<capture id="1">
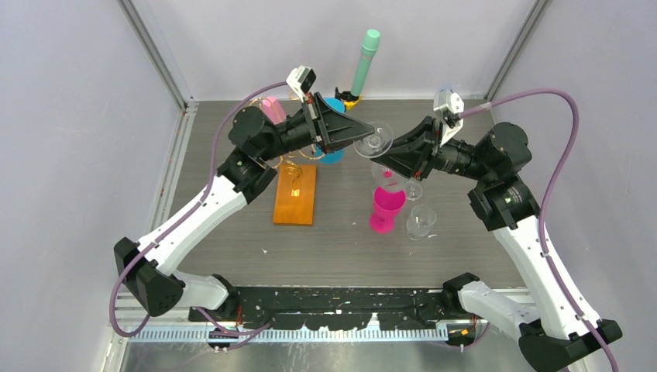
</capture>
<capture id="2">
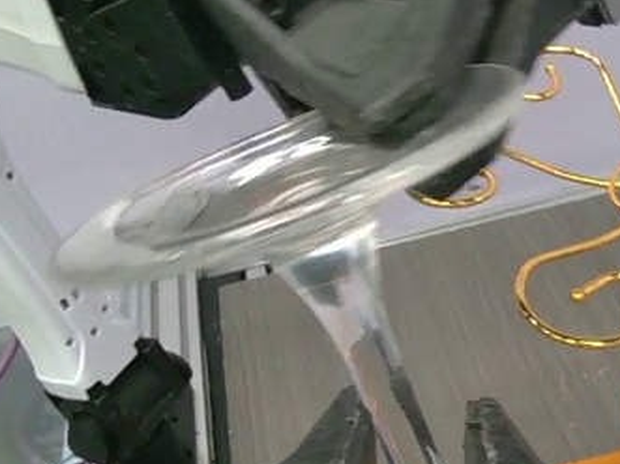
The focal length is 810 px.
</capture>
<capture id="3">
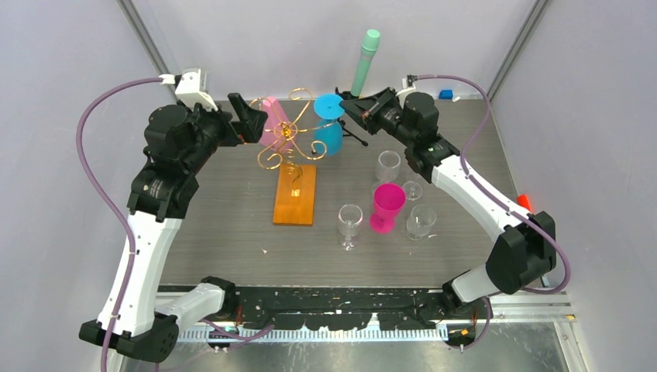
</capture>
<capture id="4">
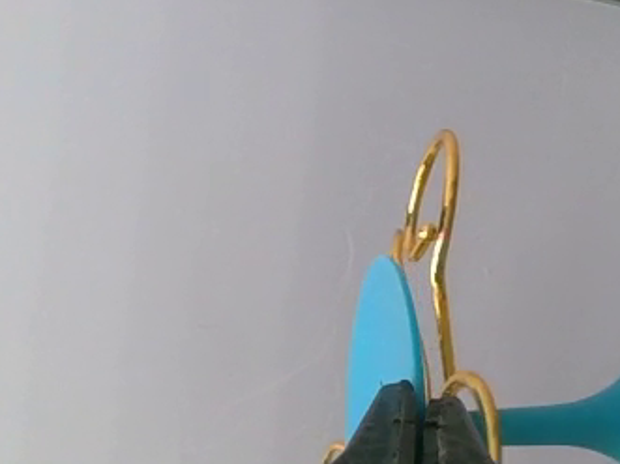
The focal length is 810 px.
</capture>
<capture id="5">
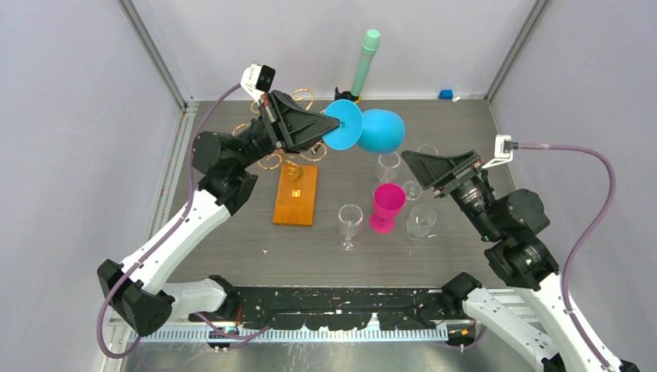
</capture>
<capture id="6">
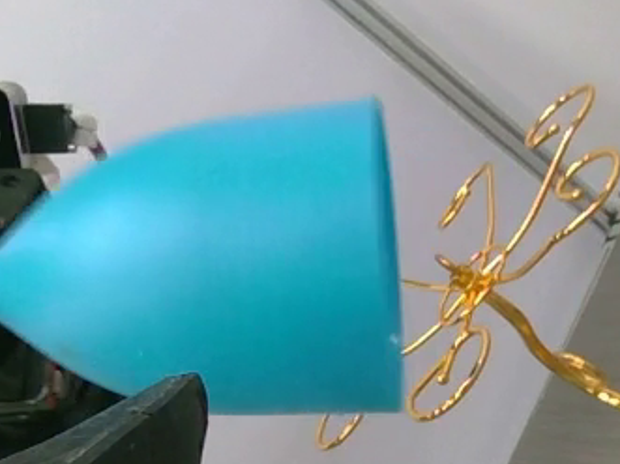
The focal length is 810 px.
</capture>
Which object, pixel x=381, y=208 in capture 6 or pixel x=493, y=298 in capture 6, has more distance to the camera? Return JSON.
{"value": "pixel x=493, y=298 in capture 6"}

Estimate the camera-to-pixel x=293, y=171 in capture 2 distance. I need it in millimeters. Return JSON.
{"value_mm": 115}

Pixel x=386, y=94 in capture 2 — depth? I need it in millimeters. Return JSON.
{"value_mm": 121}

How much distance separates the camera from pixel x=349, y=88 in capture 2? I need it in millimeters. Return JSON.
{"value_mm": 128}

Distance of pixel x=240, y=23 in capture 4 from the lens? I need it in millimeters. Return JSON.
{"value_mm": 773}

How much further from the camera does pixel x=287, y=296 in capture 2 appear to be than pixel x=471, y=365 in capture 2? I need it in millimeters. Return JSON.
{"value_mm": 130}

